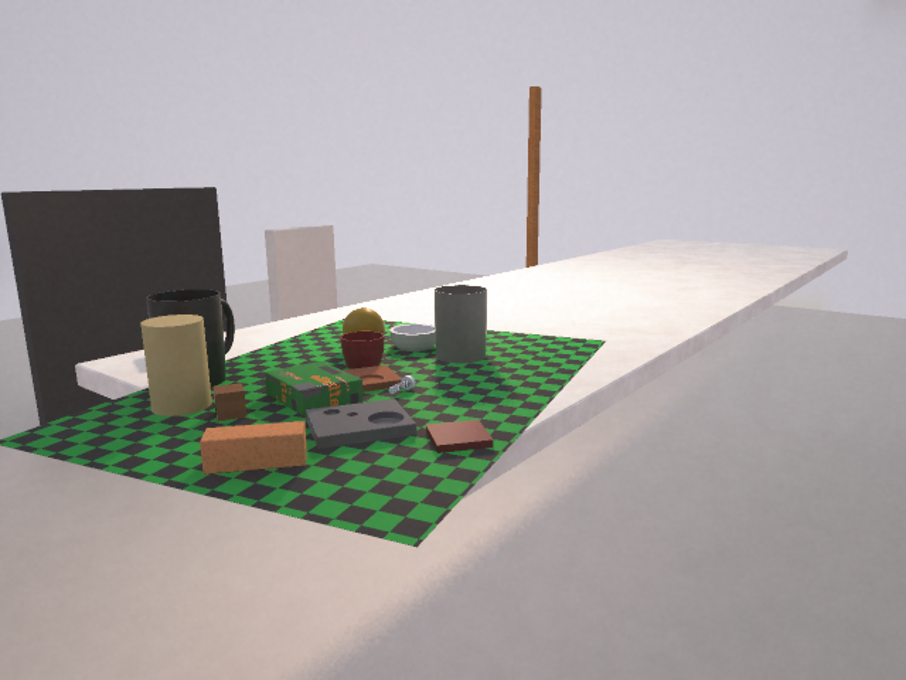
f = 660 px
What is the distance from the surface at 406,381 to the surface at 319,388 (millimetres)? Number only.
106
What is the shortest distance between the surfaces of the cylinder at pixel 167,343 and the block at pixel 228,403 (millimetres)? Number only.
17
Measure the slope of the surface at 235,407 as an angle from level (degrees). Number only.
90
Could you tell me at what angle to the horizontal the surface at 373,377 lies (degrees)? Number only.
2
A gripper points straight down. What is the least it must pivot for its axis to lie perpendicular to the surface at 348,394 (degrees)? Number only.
90
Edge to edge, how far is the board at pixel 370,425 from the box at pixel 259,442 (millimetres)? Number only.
11
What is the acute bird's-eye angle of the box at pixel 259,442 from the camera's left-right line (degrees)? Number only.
11
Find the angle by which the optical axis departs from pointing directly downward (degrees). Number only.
76
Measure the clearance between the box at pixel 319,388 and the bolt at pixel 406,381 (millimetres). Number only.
30
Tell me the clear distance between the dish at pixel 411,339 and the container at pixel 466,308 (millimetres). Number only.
14
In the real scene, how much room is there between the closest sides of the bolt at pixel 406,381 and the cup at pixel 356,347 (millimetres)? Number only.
80
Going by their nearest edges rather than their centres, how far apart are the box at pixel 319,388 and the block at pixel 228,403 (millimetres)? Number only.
36
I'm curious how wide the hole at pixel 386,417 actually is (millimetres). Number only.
34
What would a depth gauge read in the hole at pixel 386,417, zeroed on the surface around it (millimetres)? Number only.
6
